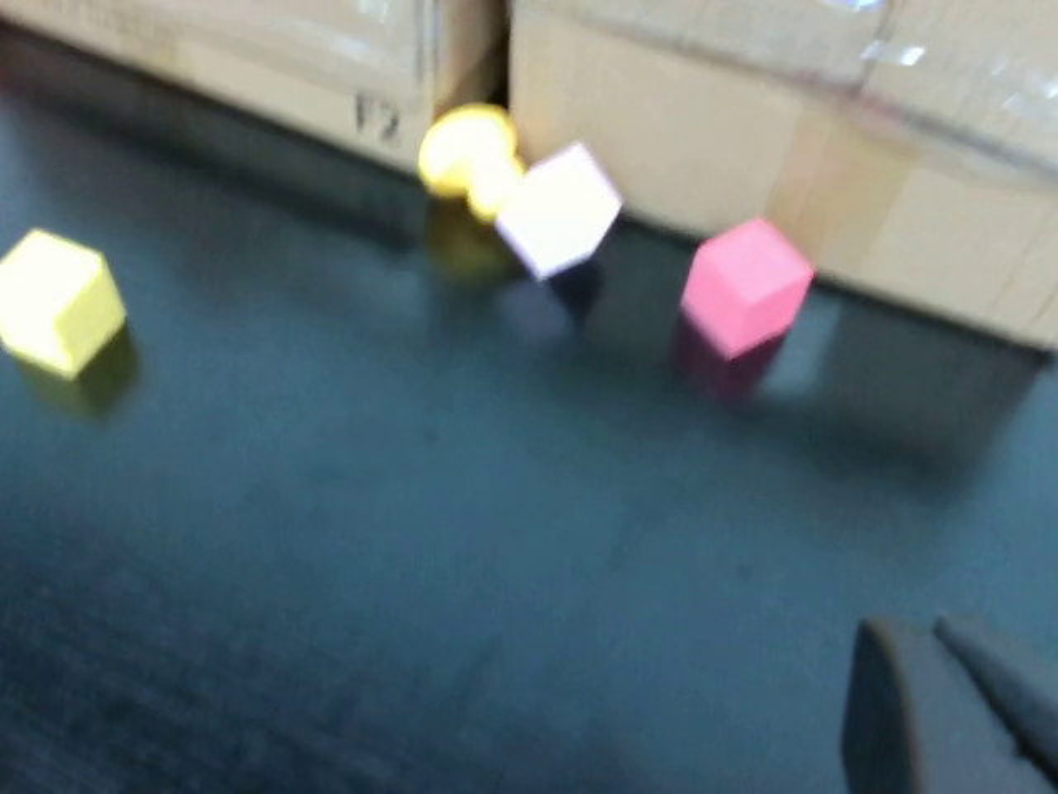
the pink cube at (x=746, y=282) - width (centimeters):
6
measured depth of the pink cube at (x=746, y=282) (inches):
17
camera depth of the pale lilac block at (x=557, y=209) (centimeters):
46
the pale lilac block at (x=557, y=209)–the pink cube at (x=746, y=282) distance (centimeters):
10
